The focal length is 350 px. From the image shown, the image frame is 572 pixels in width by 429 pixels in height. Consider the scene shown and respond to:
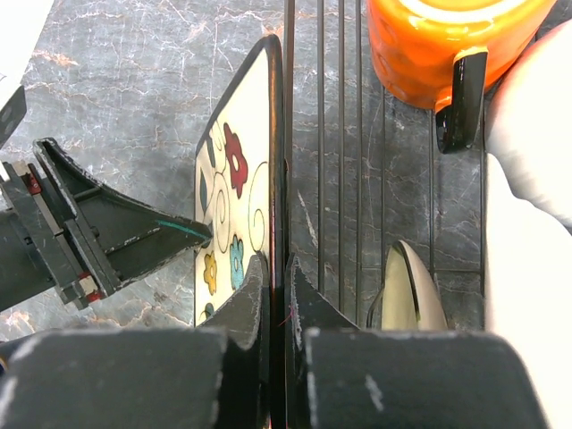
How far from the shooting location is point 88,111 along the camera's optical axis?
0.351 m

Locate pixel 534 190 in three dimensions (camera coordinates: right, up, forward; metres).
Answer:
(0.127, 0.012, 0.175)

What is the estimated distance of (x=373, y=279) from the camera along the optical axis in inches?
10.07

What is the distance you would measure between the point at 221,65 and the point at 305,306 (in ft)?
0.878

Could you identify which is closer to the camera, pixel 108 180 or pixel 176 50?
pixel 176 50

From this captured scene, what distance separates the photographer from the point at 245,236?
170 millimetres

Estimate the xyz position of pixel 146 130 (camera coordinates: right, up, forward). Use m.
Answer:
(-0.130, 0.079, 0.327)

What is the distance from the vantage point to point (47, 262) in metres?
0.190

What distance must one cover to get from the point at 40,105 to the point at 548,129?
448 mm

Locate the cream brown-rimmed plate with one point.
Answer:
(409, 290)

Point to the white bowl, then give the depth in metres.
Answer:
[536, 179], 0.172 metres

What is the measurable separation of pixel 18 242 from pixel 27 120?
0.835 ft

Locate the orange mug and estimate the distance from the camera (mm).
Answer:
(442,40), 146 mm

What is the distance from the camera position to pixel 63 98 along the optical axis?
1.190 feet

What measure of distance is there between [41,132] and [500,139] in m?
0.423

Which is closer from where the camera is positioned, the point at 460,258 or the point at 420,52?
the point at 420,52

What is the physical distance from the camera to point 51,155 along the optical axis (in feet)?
0.672

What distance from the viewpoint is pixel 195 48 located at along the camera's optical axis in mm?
311

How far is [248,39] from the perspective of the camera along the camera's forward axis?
0.964 feet

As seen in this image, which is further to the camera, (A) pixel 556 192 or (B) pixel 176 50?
(B) pixel 176 50
